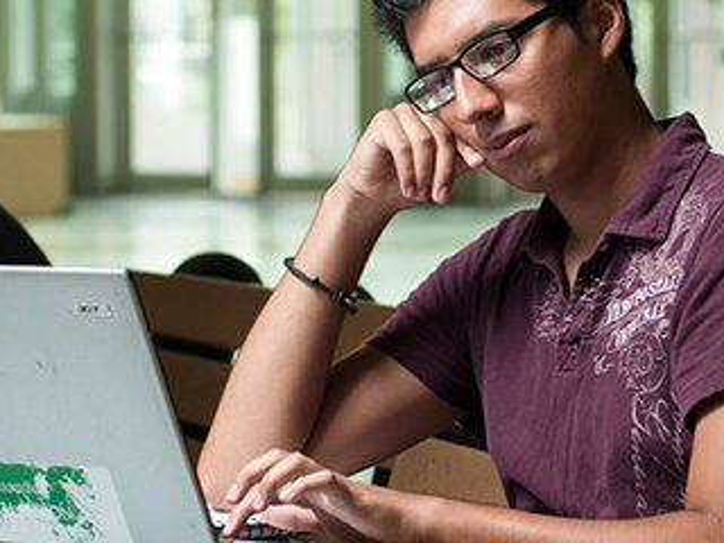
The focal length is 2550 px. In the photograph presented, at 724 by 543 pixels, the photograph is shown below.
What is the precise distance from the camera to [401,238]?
12914 mm

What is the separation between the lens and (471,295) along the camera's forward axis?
235 centimetres

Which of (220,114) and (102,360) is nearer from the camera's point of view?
(102,360)

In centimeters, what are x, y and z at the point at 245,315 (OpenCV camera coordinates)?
(-16, 6, 343)

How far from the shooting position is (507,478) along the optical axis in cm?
225

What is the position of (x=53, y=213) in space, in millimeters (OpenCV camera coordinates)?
(-1879, -352, 15757)

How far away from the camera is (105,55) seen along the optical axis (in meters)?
18.6

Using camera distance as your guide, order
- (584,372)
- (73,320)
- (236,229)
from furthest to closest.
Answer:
1. (236,229)
2. (584,372)
3. (73,320)

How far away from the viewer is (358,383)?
8.02 feet

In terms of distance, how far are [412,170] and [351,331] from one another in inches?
38.7

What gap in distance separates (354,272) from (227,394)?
17 centimetres

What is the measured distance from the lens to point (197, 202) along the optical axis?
56.1ft

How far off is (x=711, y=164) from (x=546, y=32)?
0.17m

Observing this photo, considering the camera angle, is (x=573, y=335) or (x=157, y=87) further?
(x=157, y=87)

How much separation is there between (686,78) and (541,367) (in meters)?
14.1

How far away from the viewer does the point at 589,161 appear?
84.2 inches

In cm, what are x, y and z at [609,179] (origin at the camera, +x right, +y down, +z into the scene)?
(21, -8, 216)

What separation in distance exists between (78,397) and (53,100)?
1712 centimetres

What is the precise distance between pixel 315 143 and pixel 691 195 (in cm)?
1568

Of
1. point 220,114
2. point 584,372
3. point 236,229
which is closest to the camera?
point 584,372

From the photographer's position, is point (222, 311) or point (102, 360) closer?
point (102, 360)

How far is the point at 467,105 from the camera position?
6.87 ft

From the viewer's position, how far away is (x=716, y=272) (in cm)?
195
